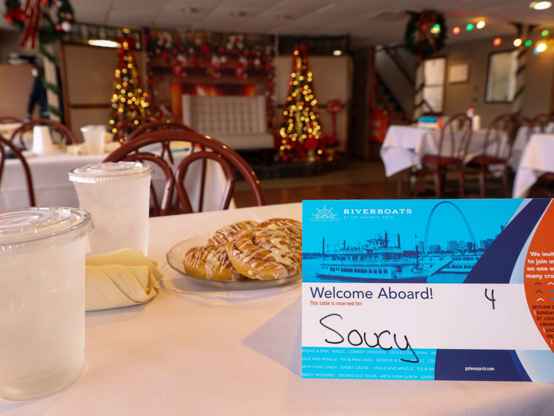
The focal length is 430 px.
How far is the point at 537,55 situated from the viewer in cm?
761

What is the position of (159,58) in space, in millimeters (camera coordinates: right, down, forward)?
(-2076, -2640, 7574)

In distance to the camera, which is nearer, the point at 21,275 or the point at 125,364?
the point at 21,275

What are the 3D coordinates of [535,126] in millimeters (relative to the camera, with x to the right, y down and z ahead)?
(3620, -1147, 6021)

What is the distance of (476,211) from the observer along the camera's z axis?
0.42 metres

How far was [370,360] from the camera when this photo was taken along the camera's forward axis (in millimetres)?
426

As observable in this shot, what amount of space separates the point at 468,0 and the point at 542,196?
110 inches

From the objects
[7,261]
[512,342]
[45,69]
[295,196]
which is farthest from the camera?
[45,69]

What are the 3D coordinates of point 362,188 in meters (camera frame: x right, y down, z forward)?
(1.18, -0.26, 5.92)

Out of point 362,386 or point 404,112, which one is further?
point 404,112

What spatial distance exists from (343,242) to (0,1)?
285 inches

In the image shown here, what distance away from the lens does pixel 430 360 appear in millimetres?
421

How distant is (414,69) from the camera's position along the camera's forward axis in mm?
9830

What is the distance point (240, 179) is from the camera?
6.80 m

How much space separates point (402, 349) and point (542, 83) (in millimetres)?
8828

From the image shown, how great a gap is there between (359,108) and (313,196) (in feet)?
17.0

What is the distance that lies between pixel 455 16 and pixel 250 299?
751 cm

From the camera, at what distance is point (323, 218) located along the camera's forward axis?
1.38 feet

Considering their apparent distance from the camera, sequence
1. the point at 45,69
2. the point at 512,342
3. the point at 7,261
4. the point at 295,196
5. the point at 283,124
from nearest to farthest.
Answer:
1. the point at 7,261
2. the point at 512,342
3. the point at 295,196
4. the point at 45,69
5. the point at 283,124

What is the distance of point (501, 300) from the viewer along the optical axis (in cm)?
41

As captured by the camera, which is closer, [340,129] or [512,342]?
[512,342]

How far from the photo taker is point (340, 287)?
1.39ft

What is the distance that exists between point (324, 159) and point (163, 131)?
635cm
